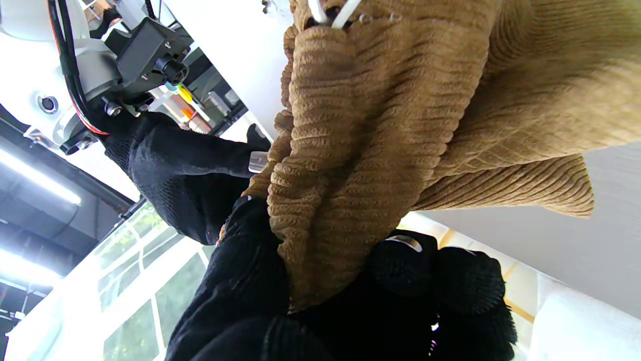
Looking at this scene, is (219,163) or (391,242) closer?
(391,242)

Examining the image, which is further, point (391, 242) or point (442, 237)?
point (442, 237)

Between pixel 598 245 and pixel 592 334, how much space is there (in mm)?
138

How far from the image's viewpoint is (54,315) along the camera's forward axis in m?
0.885

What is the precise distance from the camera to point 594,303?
1.165ft

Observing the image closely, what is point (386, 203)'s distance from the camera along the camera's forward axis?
0.295ft

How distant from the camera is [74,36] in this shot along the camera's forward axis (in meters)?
0.170

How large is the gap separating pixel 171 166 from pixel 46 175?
3825mm

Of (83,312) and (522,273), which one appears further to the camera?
(83,312)

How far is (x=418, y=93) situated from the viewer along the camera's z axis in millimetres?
84

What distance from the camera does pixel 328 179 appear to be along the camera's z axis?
9.2cm

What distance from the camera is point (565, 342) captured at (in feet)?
1.122

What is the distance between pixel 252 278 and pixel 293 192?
0.029 metres

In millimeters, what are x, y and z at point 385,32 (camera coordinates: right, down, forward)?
(21, -46, 80)

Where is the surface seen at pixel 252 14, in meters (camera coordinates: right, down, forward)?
(-0.101, -0.296, 0.457)

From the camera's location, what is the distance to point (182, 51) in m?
0.189

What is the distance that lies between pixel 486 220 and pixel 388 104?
411 mm

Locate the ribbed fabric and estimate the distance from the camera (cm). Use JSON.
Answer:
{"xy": [360, 151], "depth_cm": 9.1}
